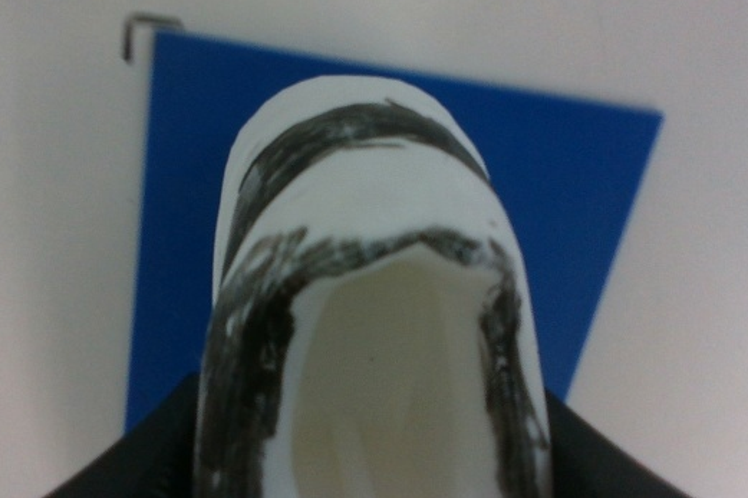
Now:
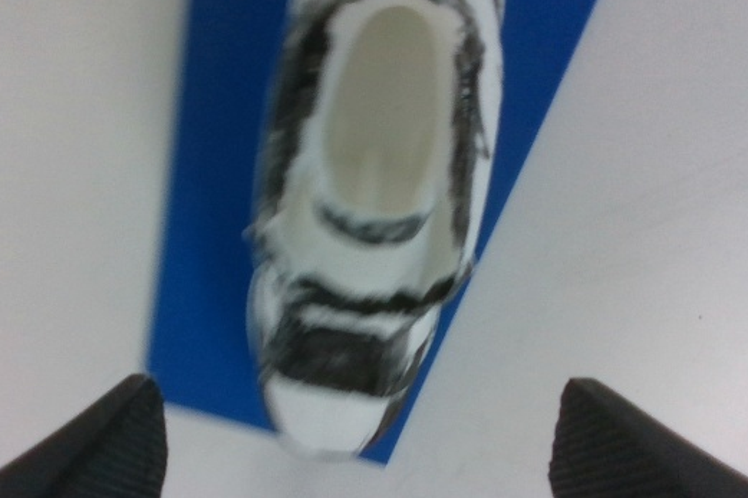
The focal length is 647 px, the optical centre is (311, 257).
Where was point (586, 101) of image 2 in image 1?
[645, 322]
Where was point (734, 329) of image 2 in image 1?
out of view
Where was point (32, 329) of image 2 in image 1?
out of view
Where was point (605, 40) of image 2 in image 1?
[656, 253]
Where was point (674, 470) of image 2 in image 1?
on the gripper
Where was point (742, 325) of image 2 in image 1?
out of view
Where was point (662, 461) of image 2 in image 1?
on the gripper
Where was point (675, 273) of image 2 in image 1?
out of view
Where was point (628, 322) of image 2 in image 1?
out of view
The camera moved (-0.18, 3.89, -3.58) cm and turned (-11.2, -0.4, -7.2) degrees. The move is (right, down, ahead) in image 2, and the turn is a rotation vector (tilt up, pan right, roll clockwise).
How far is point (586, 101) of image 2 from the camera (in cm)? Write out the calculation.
In image 1: (645, 322)
Lens distortion: small
Corrected for the turn = (645, 322) rotated by (11.2, 0.4, 7.2) degrees = (646, 237)
Parallax in y = 237 − 101 = 136 px
Pixels from centre = 237 − 257 = -20 px
Depth = (focal length × move down − pixels from centre × move ahead) / parallax = (647 × 3.89 − (-20) × (-3.58)) / 136 = (2516.83 − 71.6) / 136 = 2445.23 / 136 = 18.0 cm
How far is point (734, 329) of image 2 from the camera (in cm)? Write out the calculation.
In image 1: out of view, so can't triangulate
Depth ≈ 21.2 cm
